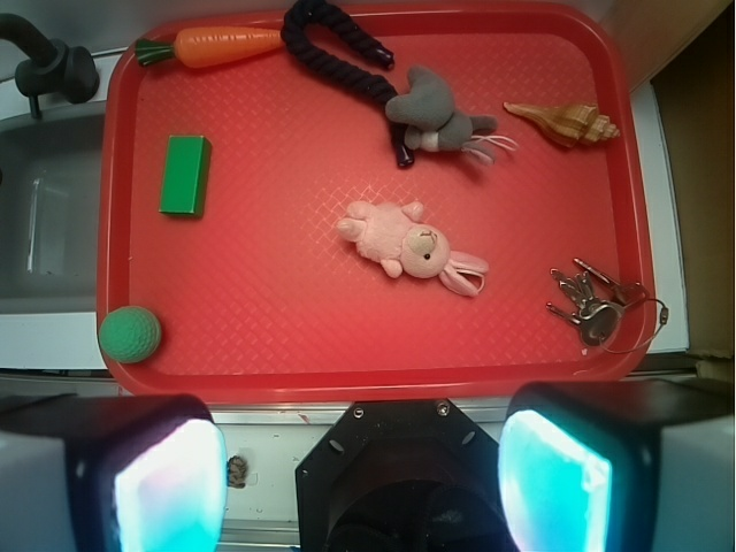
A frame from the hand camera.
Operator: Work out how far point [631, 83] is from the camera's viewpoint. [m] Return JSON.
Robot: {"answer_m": 0.28}
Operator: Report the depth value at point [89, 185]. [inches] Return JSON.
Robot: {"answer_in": 14}
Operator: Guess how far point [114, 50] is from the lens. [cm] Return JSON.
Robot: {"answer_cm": 35}
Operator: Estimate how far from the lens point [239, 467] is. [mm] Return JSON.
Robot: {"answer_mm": 289}
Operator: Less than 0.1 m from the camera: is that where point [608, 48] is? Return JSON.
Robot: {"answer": false}
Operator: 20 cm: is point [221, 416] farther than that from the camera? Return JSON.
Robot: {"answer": true}
